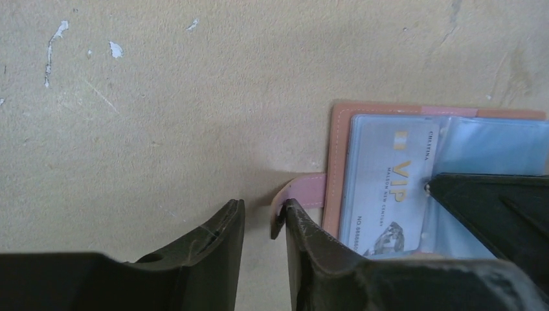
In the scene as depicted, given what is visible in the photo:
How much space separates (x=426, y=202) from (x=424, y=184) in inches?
0.51

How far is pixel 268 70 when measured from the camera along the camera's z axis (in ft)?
0.477

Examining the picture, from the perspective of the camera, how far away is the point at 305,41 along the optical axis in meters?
0.147

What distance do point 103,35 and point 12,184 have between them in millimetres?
82

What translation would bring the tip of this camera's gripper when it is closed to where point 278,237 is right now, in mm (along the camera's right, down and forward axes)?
(8, 23, 22)

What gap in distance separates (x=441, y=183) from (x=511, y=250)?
4.5 centimetres

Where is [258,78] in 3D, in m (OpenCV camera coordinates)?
(-0.010, -0.041, 0.145)

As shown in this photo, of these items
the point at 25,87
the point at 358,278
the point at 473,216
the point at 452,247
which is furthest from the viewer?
the point at 452,247

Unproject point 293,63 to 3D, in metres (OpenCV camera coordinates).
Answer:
(0.008, -0.050, 0.148)

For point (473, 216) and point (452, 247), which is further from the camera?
point (452, 247)

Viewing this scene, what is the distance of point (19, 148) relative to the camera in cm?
12.6

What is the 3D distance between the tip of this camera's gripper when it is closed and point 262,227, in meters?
0.024

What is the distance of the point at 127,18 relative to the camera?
12.5 cm

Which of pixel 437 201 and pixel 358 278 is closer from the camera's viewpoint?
pixel 358 278

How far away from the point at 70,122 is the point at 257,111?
0.291 ft

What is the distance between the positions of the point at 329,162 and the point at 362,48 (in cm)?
6.6

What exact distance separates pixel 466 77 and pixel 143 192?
206 millimetres

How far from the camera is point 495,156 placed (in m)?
0.180

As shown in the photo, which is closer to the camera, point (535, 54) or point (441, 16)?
point (441, 16)

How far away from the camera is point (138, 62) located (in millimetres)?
130

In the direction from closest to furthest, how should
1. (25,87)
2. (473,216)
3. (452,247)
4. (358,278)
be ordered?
(358,278), (25,87), (473,216), (452,247)

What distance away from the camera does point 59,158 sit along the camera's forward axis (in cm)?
13.1

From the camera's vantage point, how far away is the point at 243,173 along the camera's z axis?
15.5 centimetres

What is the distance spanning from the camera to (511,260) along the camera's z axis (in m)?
0.137

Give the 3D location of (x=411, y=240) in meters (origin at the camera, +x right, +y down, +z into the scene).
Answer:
(0.089, 0.055, 0.186)

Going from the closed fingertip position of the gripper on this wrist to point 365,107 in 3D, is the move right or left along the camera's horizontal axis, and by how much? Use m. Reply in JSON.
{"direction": "right", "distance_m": 0.059}

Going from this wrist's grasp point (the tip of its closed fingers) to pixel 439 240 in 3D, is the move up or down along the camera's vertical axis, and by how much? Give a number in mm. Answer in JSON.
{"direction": "down", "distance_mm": 31}
